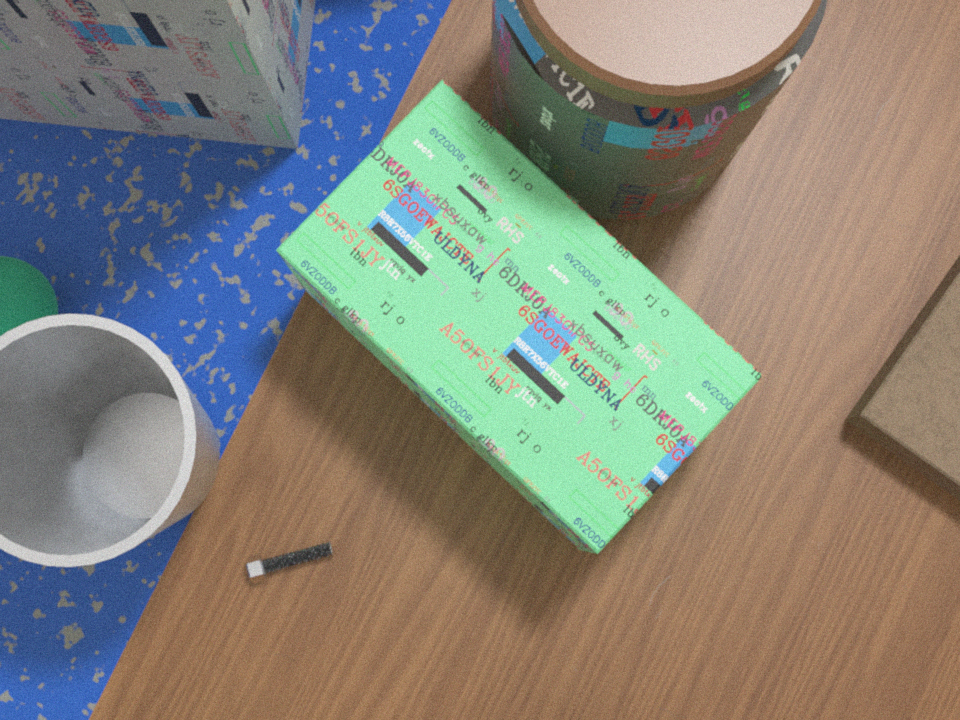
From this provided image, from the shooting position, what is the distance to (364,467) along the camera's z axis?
490mm

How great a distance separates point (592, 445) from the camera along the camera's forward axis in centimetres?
41.7

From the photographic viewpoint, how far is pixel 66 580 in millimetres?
487

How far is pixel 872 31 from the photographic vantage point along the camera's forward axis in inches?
19.94

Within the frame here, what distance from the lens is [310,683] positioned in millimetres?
482

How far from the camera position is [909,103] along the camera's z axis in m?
0.504

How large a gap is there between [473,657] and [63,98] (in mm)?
219

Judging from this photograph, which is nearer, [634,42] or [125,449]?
[634,42]

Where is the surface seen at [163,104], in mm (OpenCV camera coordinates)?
(-98, -79, 463)

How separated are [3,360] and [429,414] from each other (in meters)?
0.143

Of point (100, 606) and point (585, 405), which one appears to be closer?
point (585, 405)

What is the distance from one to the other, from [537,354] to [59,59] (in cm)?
15.9

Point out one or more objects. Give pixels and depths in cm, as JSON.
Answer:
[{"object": "bolt", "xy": [285, 560], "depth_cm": 48.1}, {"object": "cup", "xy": [95, 441], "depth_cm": 48.7}]

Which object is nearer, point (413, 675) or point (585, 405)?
point (585, 405)

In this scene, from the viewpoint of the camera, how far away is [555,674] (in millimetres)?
483

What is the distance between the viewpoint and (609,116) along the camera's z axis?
38.0 cm

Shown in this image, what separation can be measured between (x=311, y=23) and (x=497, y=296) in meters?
0.140

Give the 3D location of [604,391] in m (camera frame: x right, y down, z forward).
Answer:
(0.035, 0.009, 0.419)
